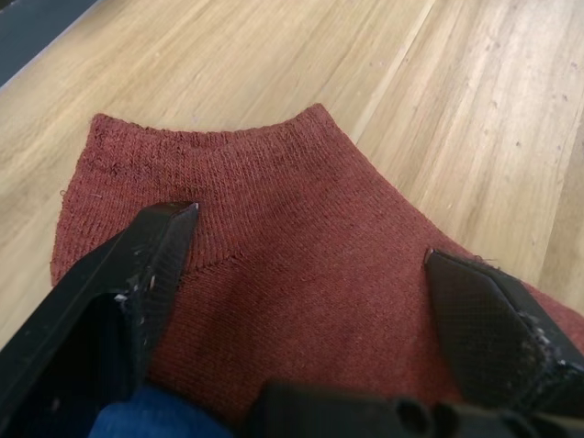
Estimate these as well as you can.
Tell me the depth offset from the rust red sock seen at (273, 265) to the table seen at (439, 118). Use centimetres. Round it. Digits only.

5

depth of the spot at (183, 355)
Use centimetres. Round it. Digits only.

8

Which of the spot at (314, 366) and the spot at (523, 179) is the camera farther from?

spot at (523, 179)

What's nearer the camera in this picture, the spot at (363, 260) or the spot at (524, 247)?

spot at (363, 260)

